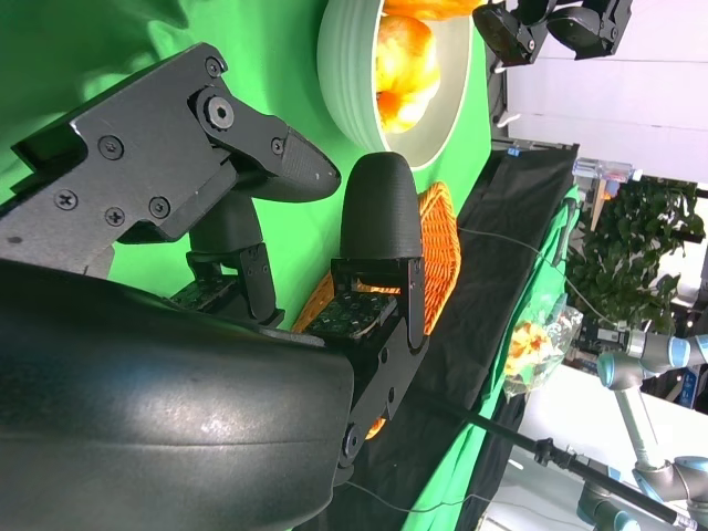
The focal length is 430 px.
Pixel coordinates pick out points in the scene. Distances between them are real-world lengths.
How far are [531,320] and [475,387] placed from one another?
232 mm

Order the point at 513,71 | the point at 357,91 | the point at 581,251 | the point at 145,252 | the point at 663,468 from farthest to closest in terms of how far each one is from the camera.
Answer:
1. the point at 581,251
2. the point at 513,71
3. the point at 663,468
4. the point at 357,91
5. the point at 145,252

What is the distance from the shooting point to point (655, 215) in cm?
384.5

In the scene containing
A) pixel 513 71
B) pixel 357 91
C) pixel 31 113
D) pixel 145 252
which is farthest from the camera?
pixel 513 71

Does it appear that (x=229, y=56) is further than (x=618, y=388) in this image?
No

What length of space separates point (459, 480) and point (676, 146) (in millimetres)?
2242

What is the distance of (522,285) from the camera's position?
1057 mm

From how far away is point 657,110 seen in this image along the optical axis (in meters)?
2.164

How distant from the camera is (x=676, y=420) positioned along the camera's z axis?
155.5 cm

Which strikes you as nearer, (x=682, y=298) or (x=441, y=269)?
(x=441, y=269)

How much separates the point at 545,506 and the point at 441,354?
0.858 m

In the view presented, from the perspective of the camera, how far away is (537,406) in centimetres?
174.3

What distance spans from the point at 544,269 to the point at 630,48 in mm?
1565

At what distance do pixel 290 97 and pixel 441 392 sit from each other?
78.4 centimetres

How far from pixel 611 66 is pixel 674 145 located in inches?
22.02

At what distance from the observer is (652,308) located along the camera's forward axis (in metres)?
3.657

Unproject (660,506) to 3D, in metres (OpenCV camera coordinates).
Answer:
(0.516, 0.416, 0.731)

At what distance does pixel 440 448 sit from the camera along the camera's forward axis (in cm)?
90.9

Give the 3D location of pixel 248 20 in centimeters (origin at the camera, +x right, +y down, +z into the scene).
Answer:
(-8.6, -18.7, 32.6)

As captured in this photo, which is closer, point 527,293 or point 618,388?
point 527,293

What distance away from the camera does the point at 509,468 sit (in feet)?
4.874

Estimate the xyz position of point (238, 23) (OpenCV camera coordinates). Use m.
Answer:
(-0.092, -0.181, 0.319)

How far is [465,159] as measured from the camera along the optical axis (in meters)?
0.752
